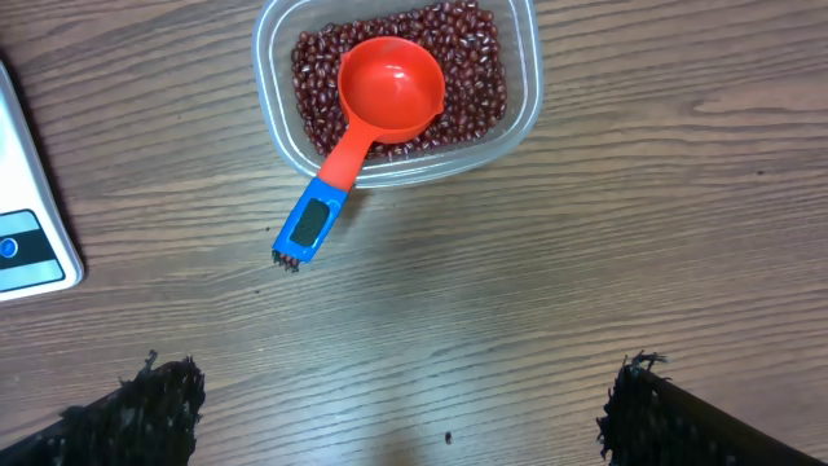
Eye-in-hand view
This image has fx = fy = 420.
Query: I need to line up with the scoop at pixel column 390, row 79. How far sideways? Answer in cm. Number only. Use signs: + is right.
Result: -1.5
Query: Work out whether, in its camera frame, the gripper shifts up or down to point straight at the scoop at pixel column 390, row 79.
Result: up
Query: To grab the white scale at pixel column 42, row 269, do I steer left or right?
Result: left
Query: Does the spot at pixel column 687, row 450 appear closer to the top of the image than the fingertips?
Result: no
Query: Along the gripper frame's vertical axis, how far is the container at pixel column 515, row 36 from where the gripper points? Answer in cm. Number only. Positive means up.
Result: +7.3
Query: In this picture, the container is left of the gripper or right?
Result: right
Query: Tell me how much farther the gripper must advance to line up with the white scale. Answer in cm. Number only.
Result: 19.0
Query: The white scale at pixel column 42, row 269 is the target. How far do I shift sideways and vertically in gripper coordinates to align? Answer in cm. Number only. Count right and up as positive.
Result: (-26.9, -8.0)
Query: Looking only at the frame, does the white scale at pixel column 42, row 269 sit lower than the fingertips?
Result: no
